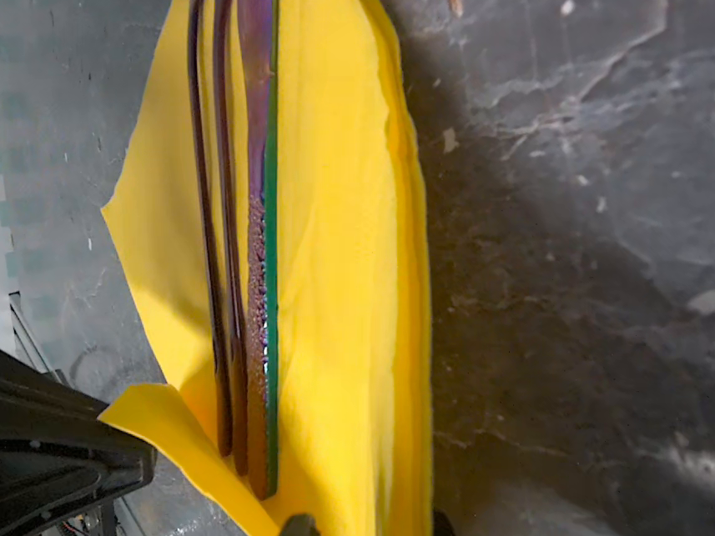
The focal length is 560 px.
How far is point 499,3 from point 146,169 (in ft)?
0.61

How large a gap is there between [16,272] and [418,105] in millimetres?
659

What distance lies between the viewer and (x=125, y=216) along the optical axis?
0.27 metres

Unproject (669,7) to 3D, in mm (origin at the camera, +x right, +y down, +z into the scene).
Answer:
(44, -34, 76)

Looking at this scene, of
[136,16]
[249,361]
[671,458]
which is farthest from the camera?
[136,16]

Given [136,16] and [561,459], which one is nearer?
[561,459]

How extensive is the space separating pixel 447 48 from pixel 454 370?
0.06 meters

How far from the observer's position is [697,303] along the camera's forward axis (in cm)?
8.1

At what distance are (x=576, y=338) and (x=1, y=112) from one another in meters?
0.61

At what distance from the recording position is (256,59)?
0.504 feet

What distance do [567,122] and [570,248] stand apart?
0.02 m

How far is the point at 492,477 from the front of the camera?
0.12 meters

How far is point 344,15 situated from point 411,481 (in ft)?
0.31

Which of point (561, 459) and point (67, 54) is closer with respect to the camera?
point (561, 459)

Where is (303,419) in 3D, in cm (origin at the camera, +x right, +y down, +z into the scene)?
(-1.6, 4.2, 17.0)

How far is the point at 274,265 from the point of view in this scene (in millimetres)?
168

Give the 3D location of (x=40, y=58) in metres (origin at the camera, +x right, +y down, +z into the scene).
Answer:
(-0.216, -0.134, 0.378)

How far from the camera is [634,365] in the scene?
90 millimetres

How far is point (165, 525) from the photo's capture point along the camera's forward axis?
31.5cm

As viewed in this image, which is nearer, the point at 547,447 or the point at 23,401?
the point at 547,447

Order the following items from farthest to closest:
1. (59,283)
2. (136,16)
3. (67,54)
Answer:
1. (59,283)
2. (67,54)
3. (136,16)

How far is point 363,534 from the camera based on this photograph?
152 mm

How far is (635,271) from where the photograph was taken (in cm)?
8.7
